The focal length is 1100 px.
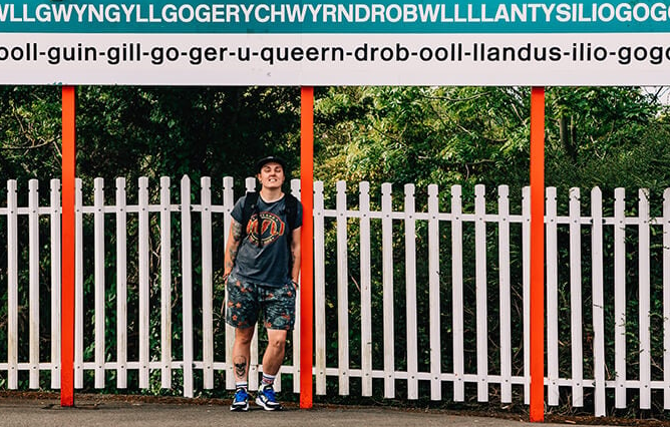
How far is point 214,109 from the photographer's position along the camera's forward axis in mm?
10621

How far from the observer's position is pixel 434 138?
49.0ft

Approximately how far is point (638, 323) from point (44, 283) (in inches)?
220

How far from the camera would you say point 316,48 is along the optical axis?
7.33 m

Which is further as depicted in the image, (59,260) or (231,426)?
(59,260)

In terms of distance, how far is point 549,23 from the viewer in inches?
284

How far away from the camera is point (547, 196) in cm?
768

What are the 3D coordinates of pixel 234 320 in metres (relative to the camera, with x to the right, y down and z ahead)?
(-0.67, 0.71, 7.35)

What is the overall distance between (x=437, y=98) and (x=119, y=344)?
7.40 metres

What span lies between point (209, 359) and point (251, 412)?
688 millimetres

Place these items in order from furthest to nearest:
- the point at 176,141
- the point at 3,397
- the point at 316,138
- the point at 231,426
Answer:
1. the point at 316,138
2. the point at 176,141
3. the point at 3,397
4. the point at 231,426

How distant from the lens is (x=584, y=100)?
12117 mm

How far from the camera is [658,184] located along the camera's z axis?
25.8 feet

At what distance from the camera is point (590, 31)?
23.6 feet

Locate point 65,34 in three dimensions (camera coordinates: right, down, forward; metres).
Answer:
(-1.82, -1.21, 7.36)

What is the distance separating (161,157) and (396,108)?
173 inches

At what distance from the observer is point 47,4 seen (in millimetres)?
7326

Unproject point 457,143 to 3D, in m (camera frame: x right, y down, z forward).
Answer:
(1.56, -0.89, 14.01)

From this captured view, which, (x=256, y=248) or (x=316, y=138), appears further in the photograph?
(x=316, y=138)

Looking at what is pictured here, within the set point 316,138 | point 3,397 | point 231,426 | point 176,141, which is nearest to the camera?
point 231,426

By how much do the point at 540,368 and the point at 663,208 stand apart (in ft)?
4.69

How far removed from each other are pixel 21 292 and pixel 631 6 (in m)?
6.27
